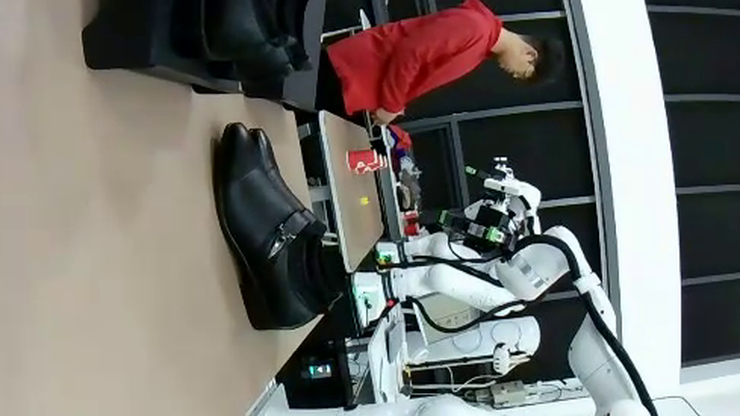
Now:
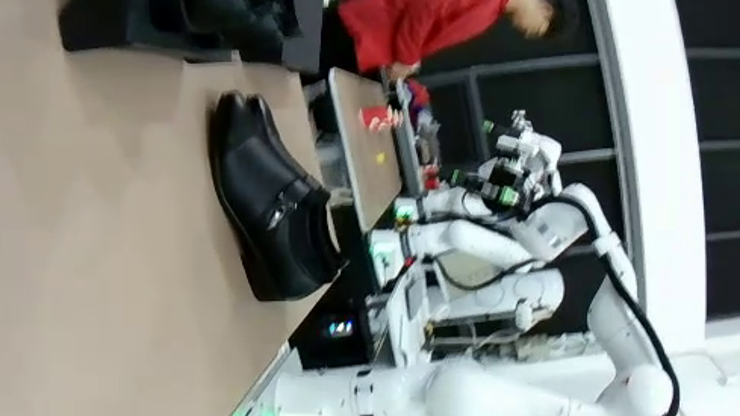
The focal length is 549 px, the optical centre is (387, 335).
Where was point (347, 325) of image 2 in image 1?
[326, 368]
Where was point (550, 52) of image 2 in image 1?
[531, 99]
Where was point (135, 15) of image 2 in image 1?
[158, 39]
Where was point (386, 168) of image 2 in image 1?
[370, 212]
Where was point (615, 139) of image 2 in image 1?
[594, 183]
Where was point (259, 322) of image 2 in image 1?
[256, 349]
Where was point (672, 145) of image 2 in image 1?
[650, 192]
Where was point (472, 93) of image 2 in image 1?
[454, 138]
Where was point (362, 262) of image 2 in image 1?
[346, 303]
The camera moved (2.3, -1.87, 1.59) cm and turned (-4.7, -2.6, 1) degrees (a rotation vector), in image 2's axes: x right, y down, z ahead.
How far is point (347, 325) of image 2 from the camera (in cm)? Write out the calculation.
Match in image 1: (326, 368)
Lens distortion: small
With the camera's turn undone = (326, 368) rotated by (4.7, 2.6, -1) degrees = (351, 324)
Disparity in x = 351 − 347 = 4 px, too small to triangulate
Depth ≈ 289.0 cm
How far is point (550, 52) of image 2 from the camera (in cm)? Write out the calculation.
Match in image 1: (531, 99)
Lens distortion: too large to triangulate
Depth ≈ 398.9 cm
